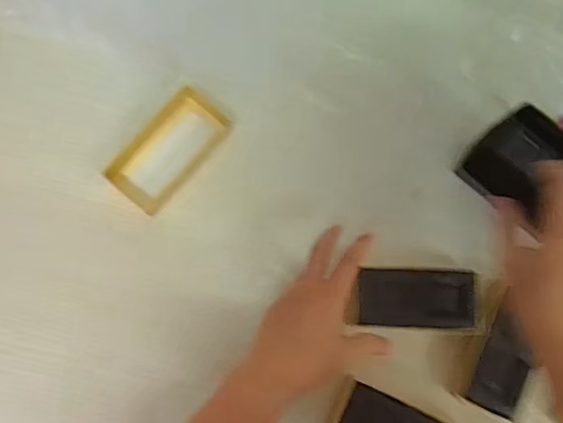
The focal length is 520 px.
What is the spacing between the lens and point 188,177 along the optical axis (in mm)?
499

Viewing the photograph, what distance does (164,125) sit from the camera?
19.57 inches

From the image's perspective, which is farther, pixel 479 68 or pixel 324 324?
pixel 479 68

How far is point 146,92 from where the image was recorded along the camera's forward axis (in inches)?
19.87

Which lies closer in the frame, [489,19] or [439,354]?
[439,354]

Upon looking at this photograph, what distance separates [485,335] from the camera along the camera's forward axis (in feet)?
1.51

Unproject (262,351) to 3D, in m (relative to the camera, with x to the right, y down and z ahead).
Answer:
(-0.013, 0.100, 0.373)

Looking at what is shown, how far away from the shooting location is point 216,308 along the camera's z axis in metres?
0.49

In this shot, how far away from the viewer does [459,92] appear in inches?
20.69

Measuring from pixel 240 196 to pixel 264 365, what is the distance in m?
0.18

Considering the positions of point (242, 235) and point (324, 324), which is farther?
point (242, 235)

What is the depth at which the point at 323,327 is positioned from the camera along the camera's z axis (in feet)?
1.30

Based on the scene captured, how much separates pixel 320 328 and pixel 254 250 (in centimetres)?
12.6

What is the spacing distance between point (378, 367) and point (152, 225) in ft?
0.85

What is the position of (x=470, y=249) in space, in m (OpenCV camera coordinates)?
(0.174, 0.035, 0.482)

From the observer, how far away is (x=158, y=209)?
49.4 cm

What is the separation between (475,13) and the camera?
53.1 centimetres

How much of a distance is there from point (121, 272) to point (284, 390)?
20.3 centimetres

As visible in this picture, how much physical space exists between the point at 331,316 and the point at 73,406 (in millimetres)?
254

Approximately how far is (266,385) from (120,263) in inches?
7.85

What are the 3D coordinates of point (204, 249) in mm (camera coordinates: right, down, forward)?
(-73, 36, 496)

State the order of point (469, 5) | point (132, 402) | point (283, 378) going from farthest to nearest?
point (469, 5), point (132, 402), point (283, 378)

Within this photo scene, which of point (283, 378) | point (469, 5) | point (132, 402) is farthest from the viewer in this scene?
point (469, 5)
